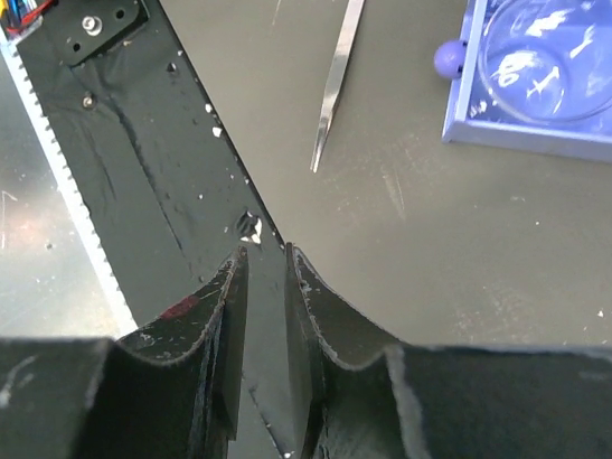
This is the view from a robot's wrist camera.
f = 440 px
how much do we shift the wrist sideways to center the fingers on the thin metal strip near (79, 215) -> 13.8 cm left
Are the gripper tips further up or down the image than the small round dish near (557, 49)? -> Down
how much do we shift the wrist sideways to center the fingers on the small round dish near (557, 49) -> 15.1 cm right
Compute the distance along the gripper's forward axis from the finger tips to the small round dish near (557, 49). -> 12.4 cm
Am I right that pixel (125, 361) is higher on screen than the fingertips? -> No
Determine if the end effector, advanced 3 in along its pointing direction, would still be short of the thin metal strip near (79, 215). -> Yes
